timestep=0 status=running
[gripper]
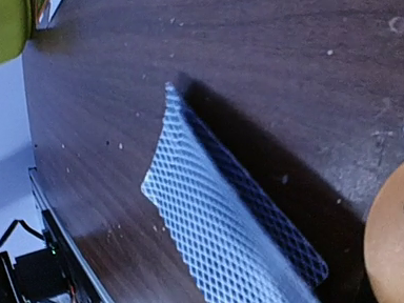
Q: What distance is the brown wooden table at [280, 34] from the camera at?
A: 3.5 in
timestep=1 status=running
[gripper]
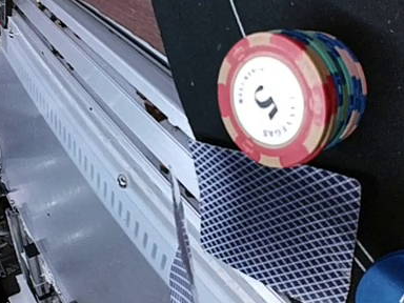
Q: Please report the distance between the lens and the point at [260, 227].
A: 5.9 in
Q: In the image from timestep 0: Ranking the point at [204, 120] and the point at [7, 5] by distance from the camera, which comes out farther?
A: the point at [7, 5]
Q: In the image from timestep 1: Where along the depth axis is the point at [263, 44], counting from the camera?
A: 3.8 in
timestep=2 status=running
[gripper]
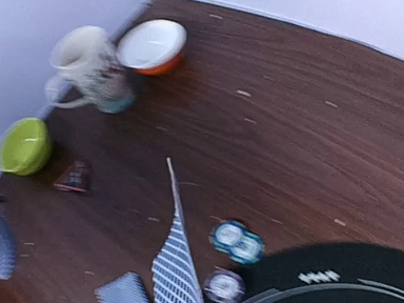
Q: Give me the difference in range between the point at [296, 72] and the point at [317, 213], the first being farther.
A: 5.1 in
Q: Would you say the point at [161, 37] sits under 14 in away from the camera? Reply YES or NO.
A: NO
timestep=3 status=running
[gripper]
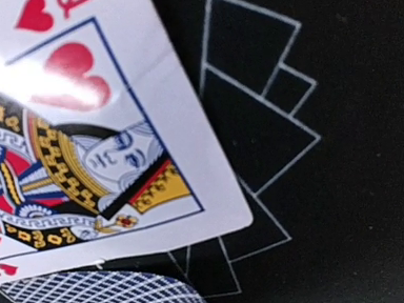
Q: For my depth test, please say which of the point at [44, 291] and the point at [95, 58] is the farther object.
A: the point at [44, 291]
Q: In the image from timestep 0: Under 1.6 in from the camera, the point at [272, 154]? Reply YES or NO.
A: NO
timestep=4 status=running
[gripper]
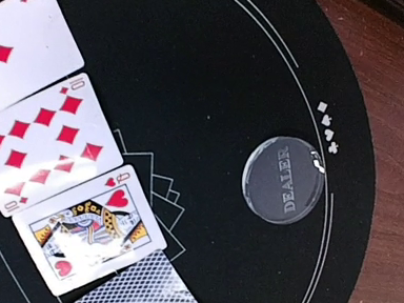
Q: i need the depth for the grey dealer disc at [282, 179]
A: 9.5 in
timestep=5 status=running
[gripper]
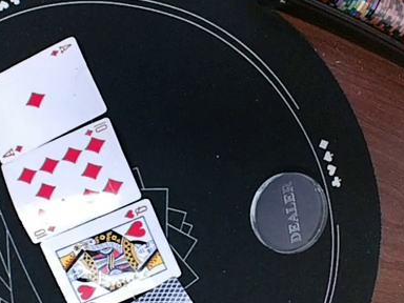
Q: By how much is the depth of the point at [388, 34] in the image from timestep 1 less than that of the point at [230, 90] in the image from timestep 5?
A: 6.6 in
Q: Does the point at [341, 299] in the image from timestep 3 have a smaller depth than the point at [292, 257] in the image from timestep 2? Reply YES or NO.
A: YES
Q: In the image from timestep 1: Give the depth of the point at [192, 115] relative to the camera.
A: 6.6 in
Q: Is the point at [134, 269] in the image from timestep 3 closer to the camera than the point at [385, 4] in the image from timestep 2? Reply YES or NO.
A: YES
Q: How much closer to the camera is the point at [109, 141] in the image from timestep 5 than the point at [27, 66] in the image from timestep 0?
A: 6.3 in
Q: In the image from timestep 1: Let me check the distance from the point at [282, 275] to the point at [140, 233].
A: 5.0 in
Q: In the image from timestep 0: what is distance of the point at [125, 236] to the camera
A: 8.6 in
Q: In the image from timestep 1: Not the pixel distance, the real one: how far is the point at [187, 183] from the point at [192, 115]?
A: 1.6 in
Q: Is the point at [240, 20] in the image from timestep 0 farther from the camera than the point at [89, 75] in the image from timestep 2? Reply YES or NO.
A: NO
